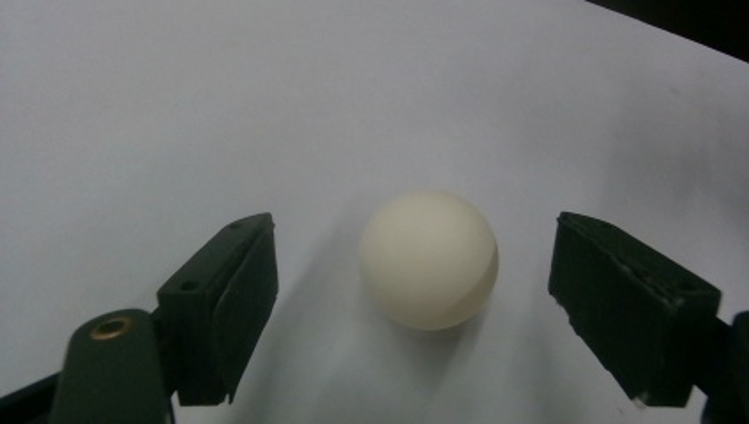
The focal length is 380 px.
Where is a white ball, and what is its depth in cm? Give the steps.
Position in the image: (428, 248)
Edges: (359, 260), (497, 260)
Size in pixels = 497 − 359 = 138 px
Physical size ≈ 3.8 cm
Distance from the camera = focal length × physical size / size in pixels = 380 × 3.8 / 138 = 10.5 cm
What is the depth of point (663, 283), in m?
0.065
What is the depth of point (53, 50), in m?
0.174
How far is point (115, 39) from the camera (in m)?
0.185
